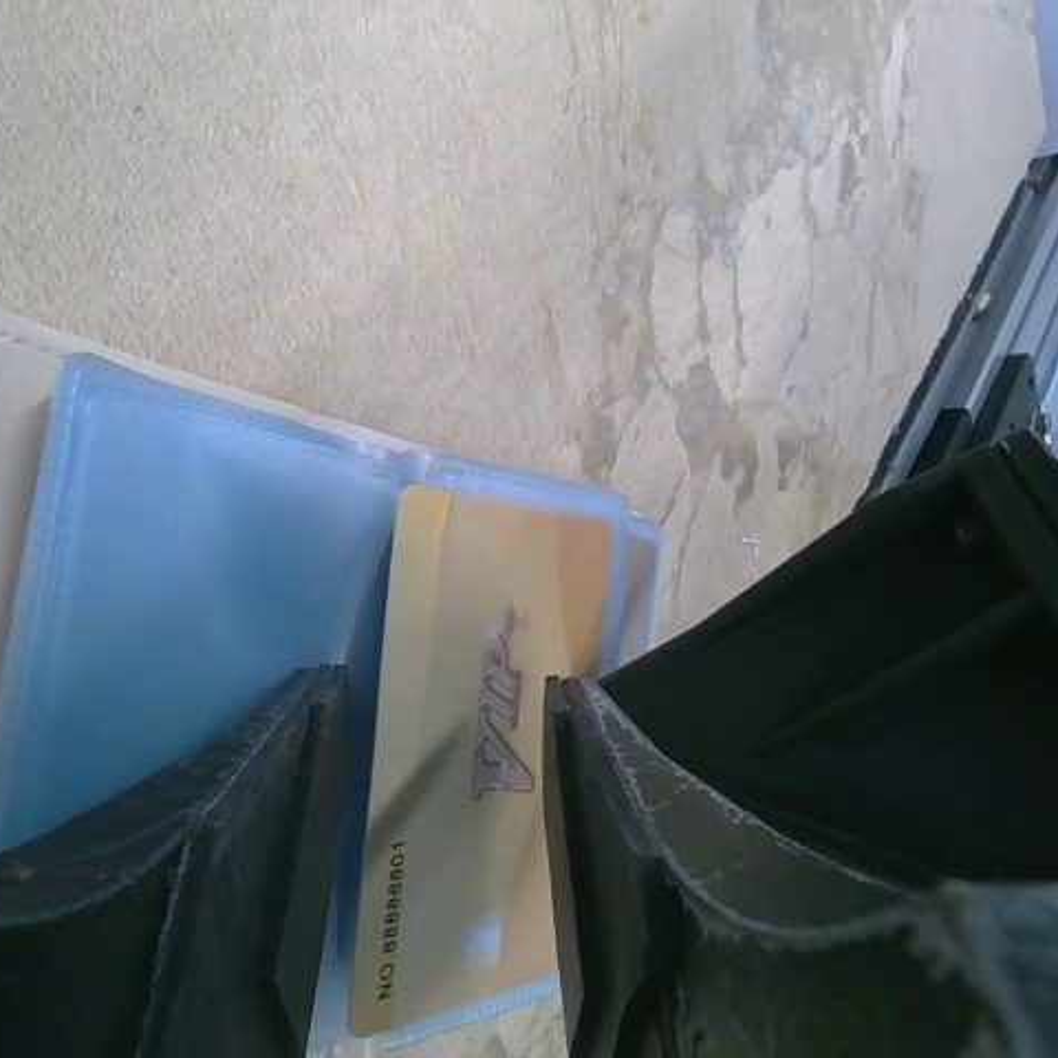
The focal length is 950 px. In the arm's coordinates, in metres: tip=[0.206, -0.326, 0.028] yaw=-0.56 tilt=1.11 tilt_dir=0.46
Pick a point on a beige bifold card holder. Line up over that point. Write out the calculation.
Beige bifold card holder: pixel (131, 545)
Spot straight below the gripper: (426, 688)
Error right in the image ≈ -0.048 m
Error up in the image ≈ 0.022 m
Image right, in the arm's axes = (cos(yaw), sin(yaw)) = (cos(-0.56), sin(-0.56)) = (0.847, -0.531)
Image up, in the arm's axes = (-sin(yaw), cos(yaw)) = (0.531, 0.847)
Move = error right × image right + error up × image up = -0.048 × (0.847, -0.531) + 0.022 × (0.531, 0.847) = (-0.029, 0.044) m
New position = tip + move = (0.206, -0.326) + (-0.029, 0.044) = (0.177, -0.282) m
Distance to move = √((-0.029)² + 0.044²) = 0.053 m
Lined up before moving (within 0.02 m)? 0.053 ≥ 0.02, so no
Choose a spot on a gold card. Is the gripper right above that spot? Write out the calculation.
Gold card: pixel (501, 563)
Spot straight below the gripper: (426, 688)
Error right in the image ≈ 0.017 m
Error up in the image ≈ 0.020 m
Image right, in the arm's axes = (cos(yaw), sin(yaw)) = (cos(-0.56), sin(-0.56)) = (0.847, -0.531)
Image up, in the arm's axes = (-sin(yaw), cos(yaw)) = (0.531, 0.847)
Move = error right × image right + error up × image up = 0.017 × (0.847, -0.531) + 0.020 × (0.531, 0.847) = (0.025, 0.008) m
New position = tip + move = (0.206, -0.326) + (0.025, 0.008) = (0.231, -0.318) m
Distance to move = √(0.025² + 0.008²) = 0.026 m
Lined up (within 0.02 m)? 0.026 ≥ 0.02, so no
